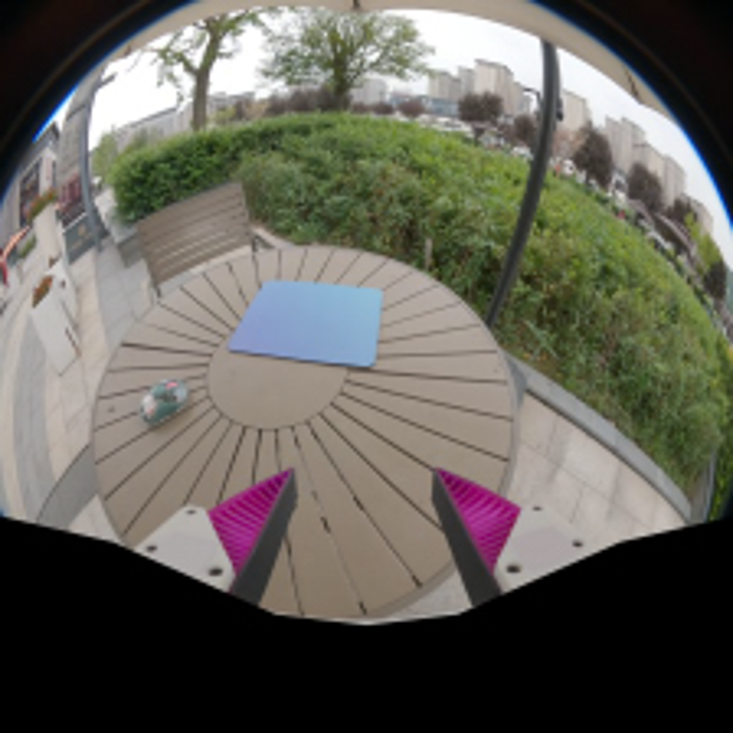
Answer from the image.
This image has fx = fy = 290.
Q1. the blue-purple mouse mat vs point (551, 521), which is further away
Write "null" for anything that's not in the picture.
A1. blue-purple mouse mat

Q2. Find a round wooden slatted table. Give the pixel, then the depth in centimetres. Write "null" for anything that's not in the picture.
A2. (394, 443), 37.8 centimetres

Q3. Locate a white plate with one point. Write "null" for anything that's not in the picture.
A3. null

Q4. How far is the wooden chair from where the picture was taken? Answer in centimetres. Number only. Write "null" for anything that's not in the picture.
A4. 91.6

